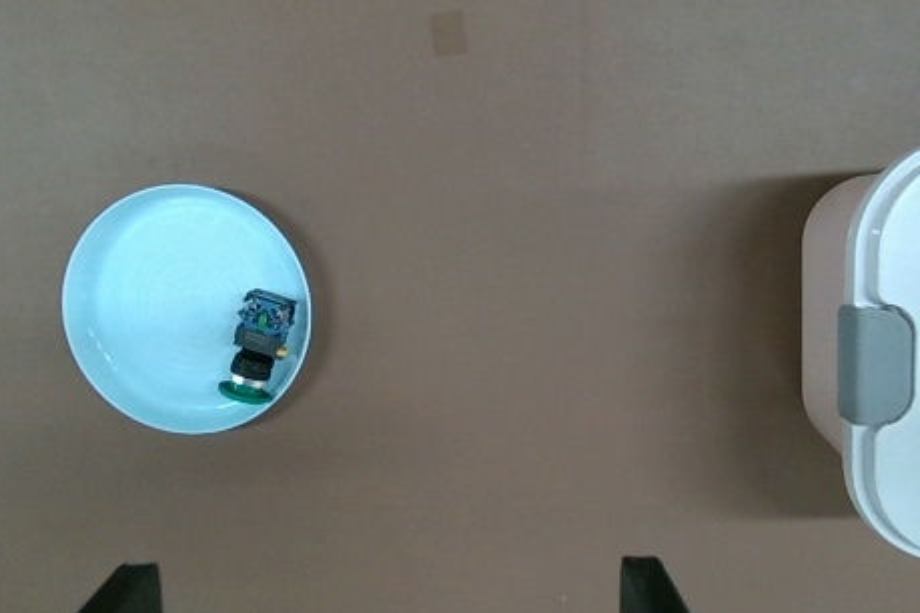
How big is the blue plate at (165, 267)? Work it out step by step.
Actual span ≈ 18.5 cm
Edges: (187, 185), (187, 433)
Span in the image = 433 - 185 = 248 px
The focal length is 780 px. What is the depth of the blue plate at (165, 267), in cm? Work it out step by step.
Distance from the camera = focal length * actual span / span in the image = 780 * 18.5 / 248 = 58.2 cm
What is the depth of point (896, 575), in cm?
58.6
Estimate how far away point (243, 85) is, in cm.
56.2
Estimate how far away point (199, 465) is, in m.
0.602
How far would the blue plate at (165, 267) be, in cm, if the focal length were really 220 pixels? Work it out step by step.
Distance from the camera = focal length * actual span / span in the image = 220 * 18.5 / 248 = 16.4 cm
